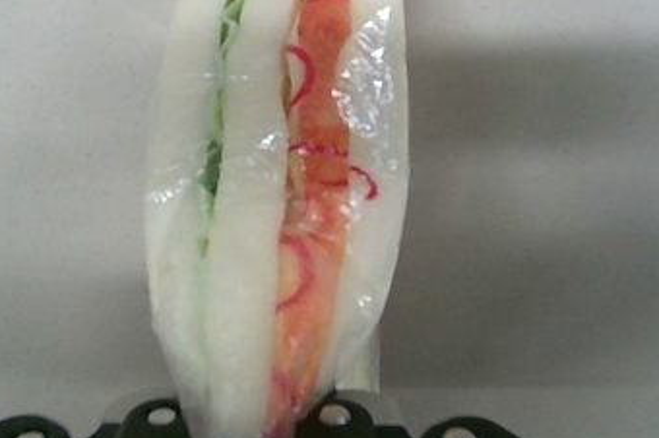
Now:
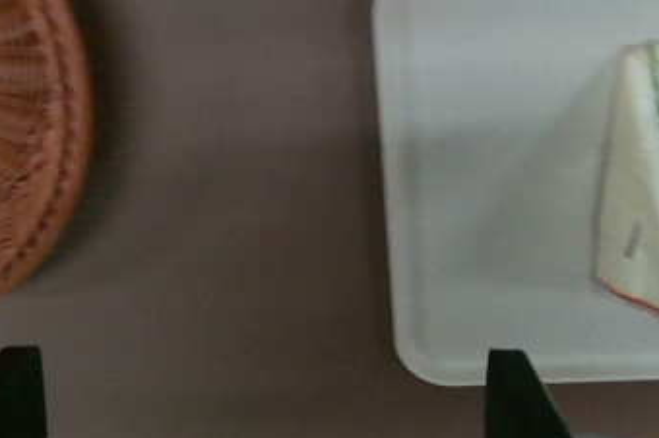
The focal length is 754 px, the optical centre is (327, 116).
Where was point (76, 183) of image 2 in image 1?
out of view
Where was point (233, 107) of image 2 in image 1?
out of view
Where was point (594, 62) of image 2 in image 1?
out of view
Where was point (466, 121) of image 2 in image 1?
out of view
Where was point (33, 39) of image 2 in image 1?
out of view
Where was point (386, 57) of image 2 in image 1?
out of view
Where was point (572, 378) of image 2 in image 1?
out of view
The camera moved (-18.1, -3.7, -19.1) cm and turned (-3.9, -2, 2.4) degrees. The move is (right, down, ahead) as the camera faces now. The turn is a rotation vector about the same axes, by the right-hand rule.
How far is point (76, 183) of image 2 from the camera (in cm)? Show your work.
Match in image 1: out of view, so can't triangulate
Depth by eye: about 38.0 cm
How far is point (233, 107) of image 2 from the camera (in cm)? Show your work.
Match in image 1: out of view, so can't triangulate
Depth by eye: about 42.3 cm
